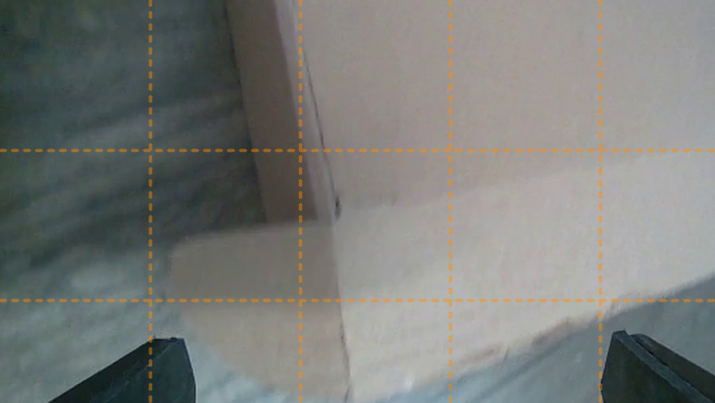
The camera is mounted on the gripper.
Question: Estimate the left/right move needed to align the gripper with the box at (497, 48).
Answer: I'd say 3.7cm right.

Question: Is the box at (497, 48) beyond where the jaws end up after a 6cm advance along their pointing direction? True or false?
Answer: True.

